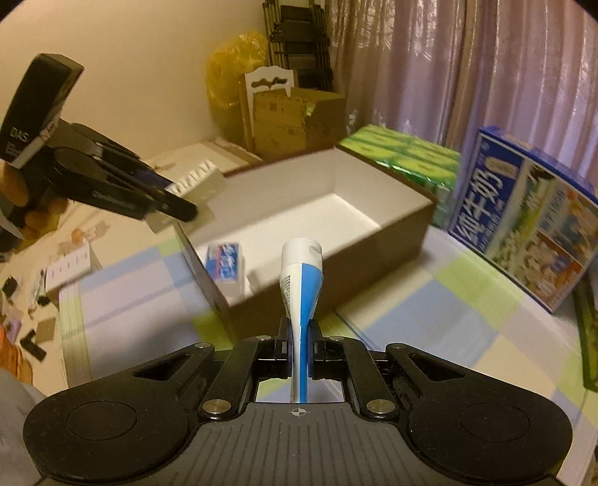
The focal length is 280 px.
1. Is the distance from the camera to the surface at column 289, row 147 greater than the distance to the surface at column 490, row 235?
Yep.
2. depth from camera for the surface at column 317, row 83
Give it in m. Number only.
1.69
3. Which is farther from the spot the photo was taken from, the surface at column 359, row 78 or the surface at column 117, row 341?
surface at column 359, row 78
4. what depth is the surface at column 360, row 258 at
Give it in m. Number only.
0.33
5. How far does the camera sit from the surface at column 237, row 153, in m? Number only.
1.42
